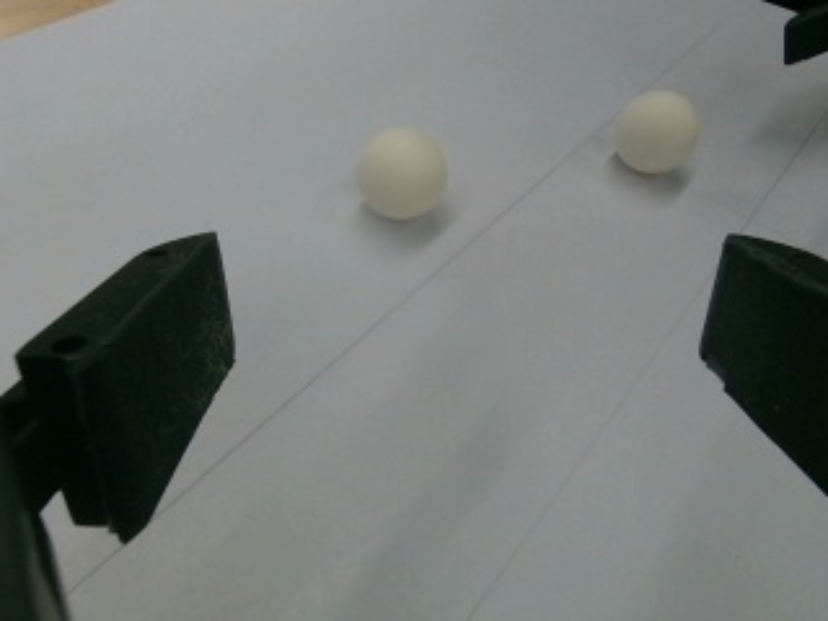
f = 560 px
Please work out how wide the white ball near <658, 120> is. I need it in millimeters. 38 mm
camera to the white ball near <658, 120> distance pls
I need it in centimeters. 26.6 cm
